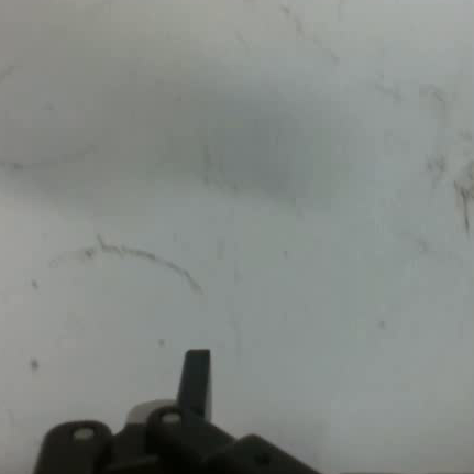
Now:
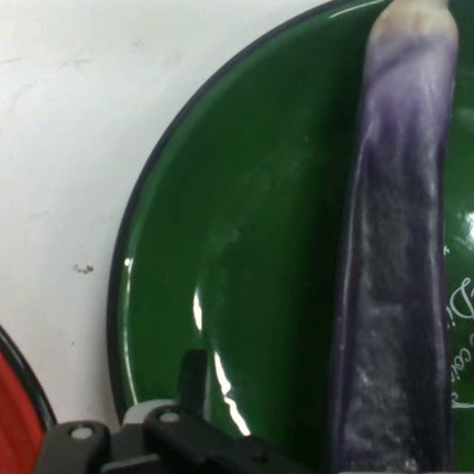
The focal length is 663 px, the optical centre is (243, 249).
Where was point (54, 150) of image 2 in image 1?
out of view
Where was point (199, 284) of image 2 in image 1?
out of view
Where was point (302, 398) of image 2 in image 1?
out of view
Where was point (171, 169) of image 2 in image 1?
out of view
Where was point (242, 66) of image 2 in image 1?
out of view
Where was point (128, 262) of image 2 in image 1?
out of view
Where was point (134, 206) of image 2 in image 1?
out of view
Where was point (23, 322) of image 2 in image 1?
out of view
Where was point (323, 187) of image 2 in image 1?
out of view
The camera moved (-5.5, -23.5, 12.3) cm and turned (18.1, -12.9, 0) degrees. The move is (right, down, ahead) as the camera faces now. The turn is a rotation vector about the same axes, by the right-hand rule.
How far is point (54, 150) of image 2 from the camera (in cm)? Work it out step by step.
Match in image 1: out of view, so can't triangulate
Depth by eye ≈ 26.1 cm
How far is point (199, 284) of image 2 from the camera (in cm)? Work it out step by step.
Match in image 1: out of view, so can't triangulate
Depth by eye ≈ 23.3 cm
